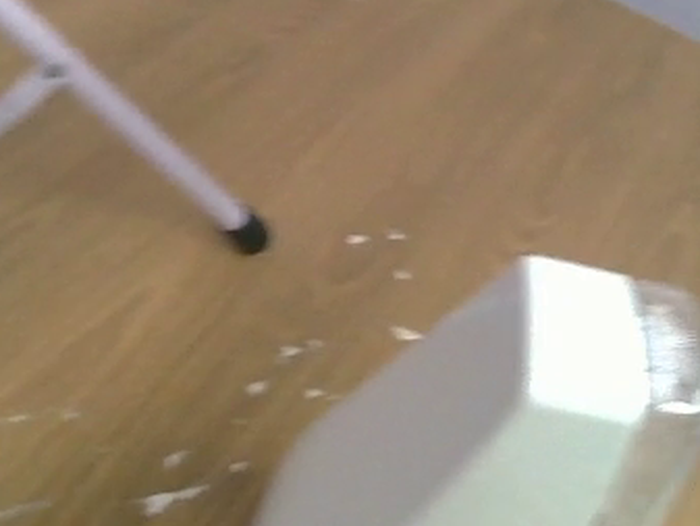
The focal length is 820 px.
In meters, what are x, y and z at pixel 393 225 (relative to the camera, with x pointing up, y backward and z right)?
(0.021, -0.448, 0.024)

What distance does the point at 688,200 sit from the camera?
1.668ft

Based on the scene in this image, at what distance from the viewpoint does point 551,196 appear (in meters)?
0.486

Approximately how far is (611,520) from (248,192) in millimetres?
295

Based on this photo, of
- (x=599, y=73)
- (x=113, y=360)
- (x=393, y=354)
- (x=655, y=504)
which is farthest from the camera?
(x=599, y=73)

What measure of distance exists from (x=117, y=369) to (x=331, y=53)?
0.871 feet

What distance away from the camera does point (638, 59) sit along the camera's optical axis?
23.42 inches

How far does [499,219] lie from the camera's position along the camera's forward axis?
1.531 ft

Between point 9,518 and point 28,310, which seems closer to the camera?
point 9,518

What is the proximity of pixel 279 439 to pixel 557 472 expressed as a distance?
198 mm

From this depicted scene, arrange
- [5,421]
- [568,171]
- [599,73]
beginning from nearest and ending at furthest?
[5,421] → [568,171] → [599,73]

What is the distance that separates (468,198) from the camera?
1.551ft

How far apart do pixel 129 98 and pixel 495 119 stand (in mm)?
227

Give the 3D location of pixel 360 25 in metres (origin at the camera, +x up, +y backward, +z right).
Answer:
(0.163, -0.555, 0.007)

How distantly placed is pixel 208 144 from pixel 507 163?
180 millimetres

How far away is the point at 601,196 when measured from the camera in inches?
19.46

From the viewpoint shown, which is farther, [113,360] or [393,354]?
[393,354]

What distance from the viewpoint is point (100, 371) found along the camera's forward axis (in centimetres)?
36.2

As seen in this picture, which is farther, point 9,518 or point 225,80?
point 225,80

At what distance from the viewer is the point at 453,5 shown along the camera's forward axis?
592 mm

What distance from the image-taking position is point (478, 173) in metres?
0.487

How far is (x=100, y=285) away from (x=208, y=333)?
57 mm

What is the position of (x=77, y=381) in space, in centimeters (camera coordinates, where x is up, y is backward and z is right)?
(-5.2, -35.7, -11.9)
